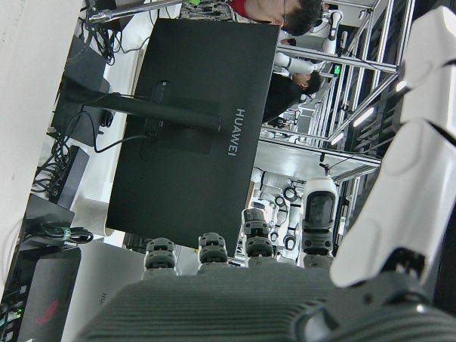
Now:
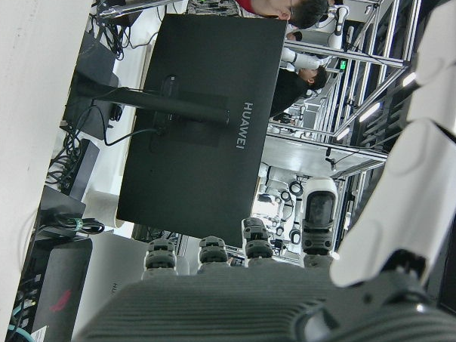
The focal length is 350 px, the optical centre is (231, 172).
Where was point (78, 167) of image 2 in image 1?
[67, 175]
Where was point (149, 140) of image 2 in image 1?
[139, 147]
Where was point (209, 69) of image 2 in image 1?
[201, 75]
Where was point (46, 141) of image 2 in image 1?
[32, 149]
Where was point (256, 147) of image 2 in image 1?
[248, 154]
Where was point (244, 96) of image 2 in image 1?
[237, 102]
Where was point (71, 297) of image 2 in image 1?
[58, 308]
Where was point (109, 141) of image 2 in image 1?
[99, 148]
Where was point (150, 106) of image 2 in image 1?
[140, 113]
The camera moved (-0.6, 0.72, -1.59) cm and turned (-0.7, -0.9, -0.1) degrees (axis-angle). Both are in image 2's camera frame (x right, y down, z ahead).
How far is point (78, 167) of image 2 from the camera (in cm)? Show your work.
Match in image 1: (67, 175)
Lens distortion: small
With the camera's turn undone = (67, 175) rotated by (0.7, 0.9, 0.1) degrees = (74, 170)
Parallax in x = 74 - 78 = -4 px, too small to triangulate
Depth ≈ 104.6 cm
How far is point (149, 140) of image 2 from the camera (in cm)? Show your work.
Match in image 1: (139, 147)
Lens distortion: small
With the camera's turn undone = (139, 147) rotated by (0.7, 0.9, 0.1) degrees = (145, 143)
Parallax in x = 145 - 149 = -4 px, too small to triangulate
Depth ≈ 104.9 cm
